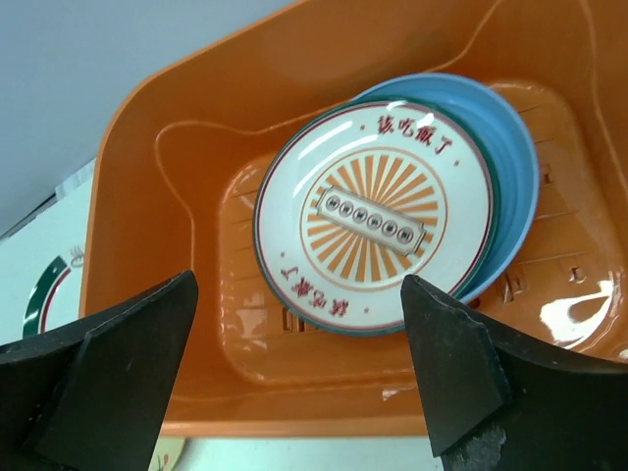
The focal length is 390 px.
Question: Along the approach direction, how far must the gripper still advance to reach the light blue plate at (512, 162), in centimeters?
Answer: 12.7 cm.

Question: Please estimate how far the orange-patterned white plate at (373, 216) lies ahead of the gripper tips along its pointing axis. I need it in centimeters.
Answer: 13.5 cm.

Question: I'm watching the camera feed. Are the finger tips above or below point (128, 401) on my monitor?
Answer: Above.

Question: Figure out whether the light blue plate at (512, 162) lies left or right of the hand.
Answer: Right.

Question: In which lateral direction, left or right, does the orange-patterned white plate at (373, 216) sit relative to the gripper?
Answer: Right.

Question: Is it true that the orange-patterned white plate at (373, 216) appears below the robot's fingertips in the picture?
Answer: No.

